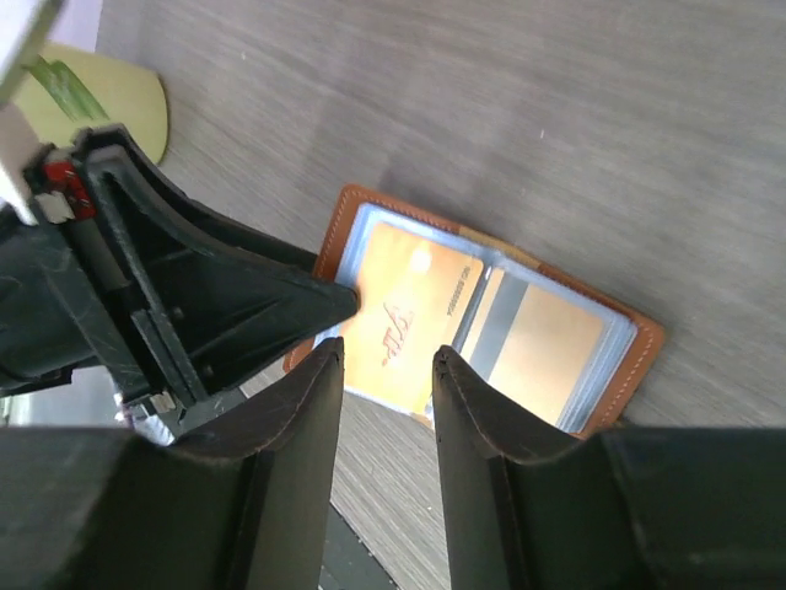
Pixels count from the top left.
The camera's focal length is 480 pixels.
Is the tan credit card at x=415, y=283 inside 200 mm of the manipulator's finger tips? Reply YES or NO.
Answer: YES
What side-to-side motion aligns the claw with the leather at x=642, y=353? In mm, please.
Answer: right 98
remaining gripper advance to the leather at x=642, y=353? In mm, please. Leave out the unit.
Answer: 18
